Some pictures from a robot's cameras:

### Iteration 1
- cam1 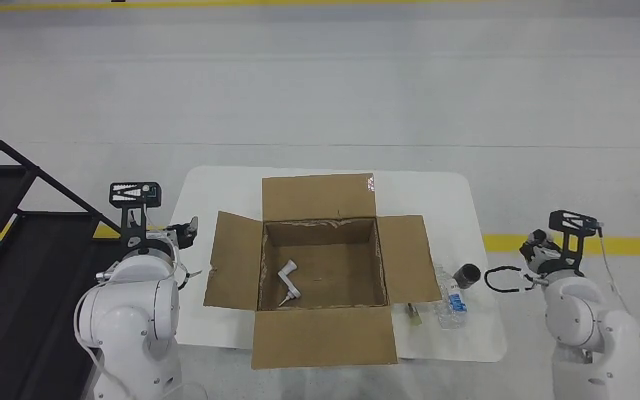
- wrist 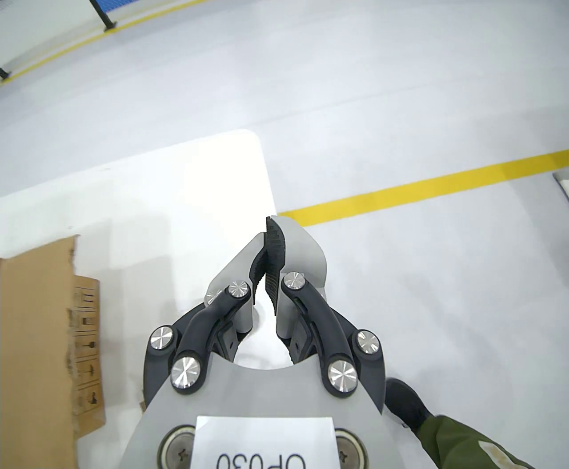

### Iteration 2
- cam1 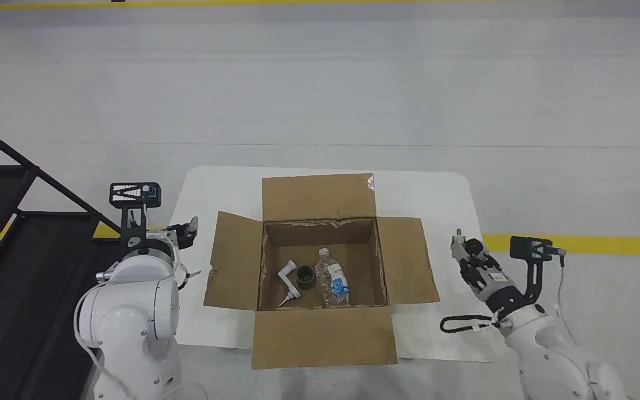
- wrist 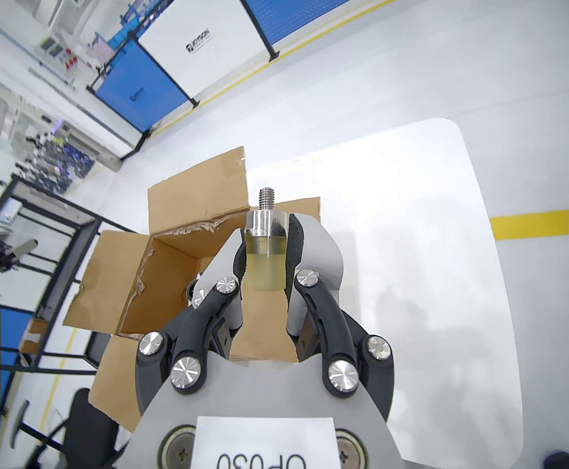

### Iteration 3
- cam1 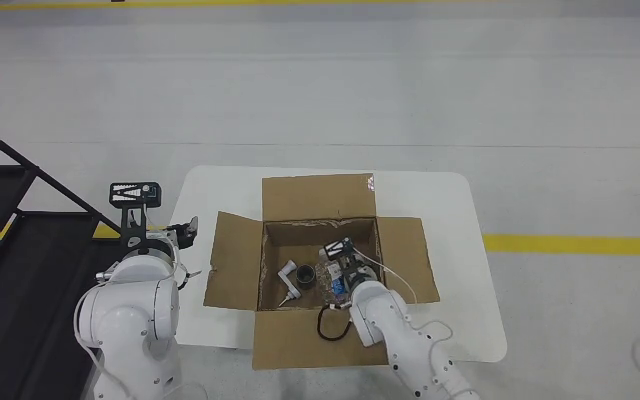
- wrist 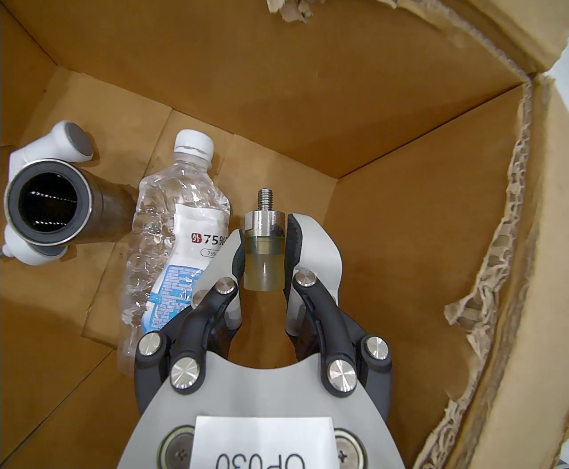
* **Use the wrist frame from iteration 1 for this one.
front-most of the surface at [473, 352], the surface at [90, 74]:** The surface at [473, 352].
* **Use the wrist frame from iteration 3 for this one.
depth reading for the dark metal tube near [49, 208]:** 5.1 inches.
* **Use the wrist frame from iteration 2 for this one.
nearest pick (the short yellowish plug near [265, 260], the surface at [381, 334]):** The short yellowish plug near [265, 260].
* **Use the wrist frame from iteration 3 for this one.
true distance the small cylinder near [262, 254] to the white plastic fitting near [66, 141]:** 6.8 inches.
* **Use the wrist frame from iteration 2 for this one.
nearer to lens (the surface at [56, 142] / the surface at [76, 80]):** The surface at [76, 80].
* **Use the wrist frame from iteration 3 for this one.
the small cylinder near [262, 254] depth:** 4.7 inches.
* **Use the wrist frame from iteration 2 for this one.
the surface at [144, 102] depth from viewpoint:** 127.3 inches.
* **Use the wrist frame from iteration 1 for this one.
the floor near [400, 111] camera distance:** 43.8 inches.
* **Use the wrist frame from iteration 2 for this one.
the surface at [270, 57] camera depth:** 95.1 inches.
